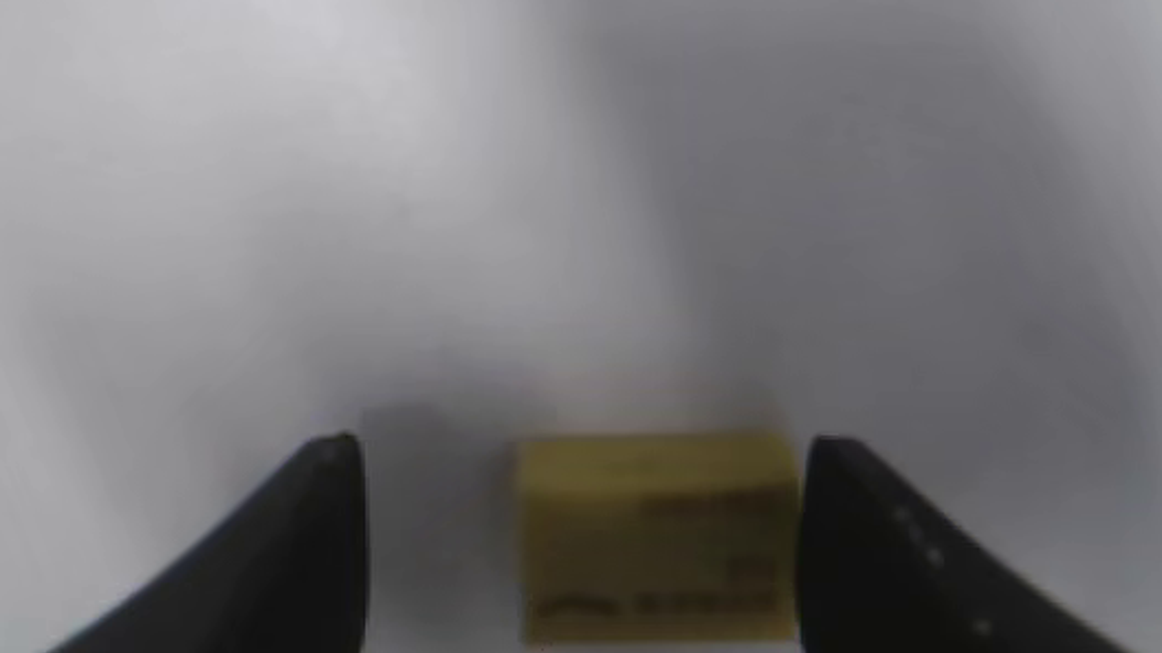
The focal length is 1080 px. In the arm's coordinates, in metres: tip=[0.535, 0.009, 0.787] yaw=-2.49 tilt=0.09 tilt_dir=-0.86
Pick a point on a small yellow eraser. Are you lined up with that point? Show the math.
Small yellow eraser: pixel (650, 537)
Spot straight below the gripper: (581, 526)
Gap right in the picture ≈ 0.008 m
Gap up in the picture ≈ -0.001 m
Picture right, in the arm's axes = (cos(yaw), sin(yaw)) = (cos(-2.49), sin(-2.49)) = (-0.795, -0.606)
Picture up, in the arm's axes = (-sin(yaw), cos(yaw)) = (0.606, -0.795)
Move = gap right * picture right + gap up * picture up = 0.008 * (-0.795, -0.606) + (-0.001) * (0.606, -0.795) = (-0.007, -0.004) m
New position = tip + move = (0.535, 0.009) + (-0.007, -0.004) = (0.528, 0.005) m
Distance to move = sqrt((-0.007)^2 + (-0.004)^2) = 0.008 m
Lined up (within 0.02 m)? 0.008 < 0.02, so yes
